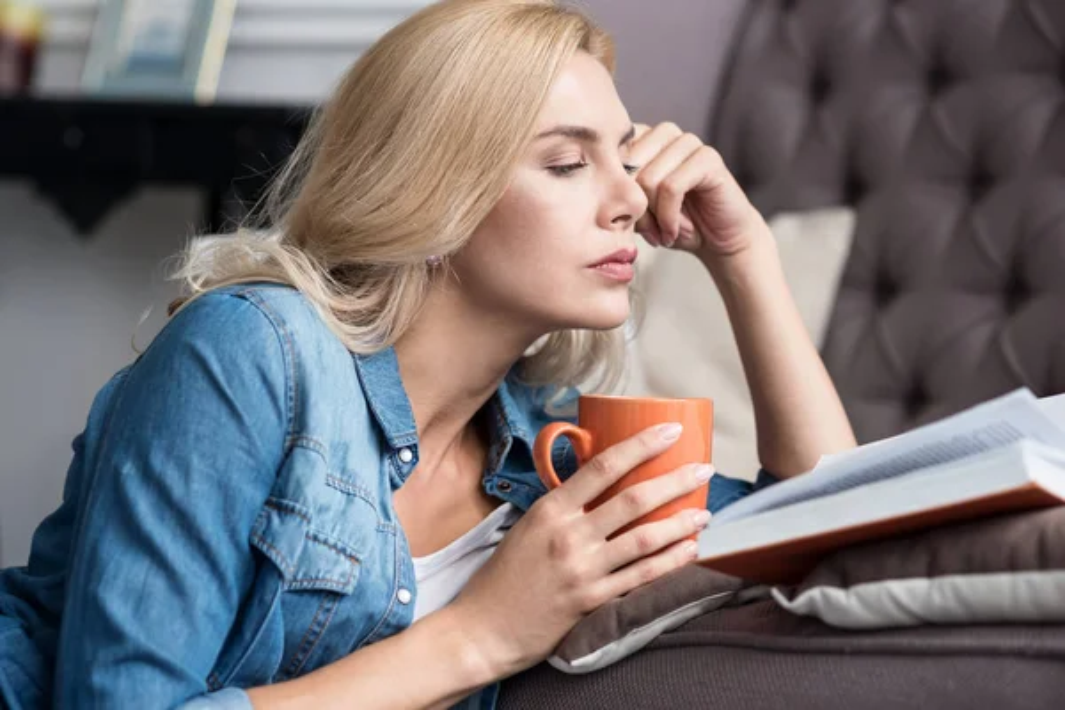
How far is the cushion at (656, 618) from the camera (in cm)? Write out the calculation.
Opposite edges: (548, 664), (722, 574)
True span: about 10.9 cm
Span in pixels = sqrt((722 - 548)^2 + (664 - 574)^2) = 196 px
Focal length: about 2270 px
Depth = focal length * true span / span in pixels = 2270 * 10.9 / 196 = 126.2 cm
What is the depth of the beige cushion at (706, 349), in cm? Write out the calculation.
Opposite edges: (847, 208), (721, 473)
True span: about 26.1 cm
Span in pixels = sqrt((847 - 721)^2 + (473 - 208)^2) = 293 px
Depth = focal length * true span / span in pixels = 2270 * 26.1 / 293 = 202.2 cm
